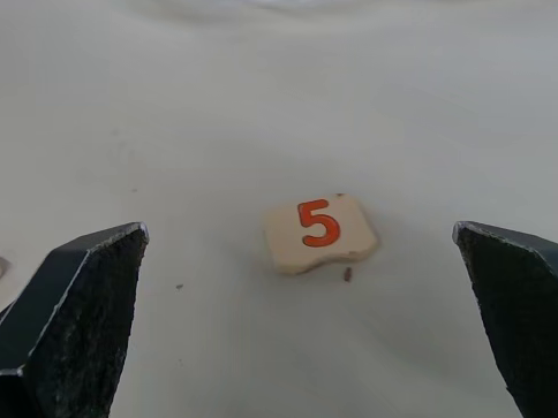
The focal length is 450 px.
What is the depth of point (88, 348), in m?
0.069
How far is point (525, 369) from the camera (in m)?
0.076
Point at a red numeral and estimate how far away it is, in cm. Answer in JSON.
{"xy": [307, 209], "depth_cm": 16.2}
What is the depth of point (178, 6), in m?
0.271
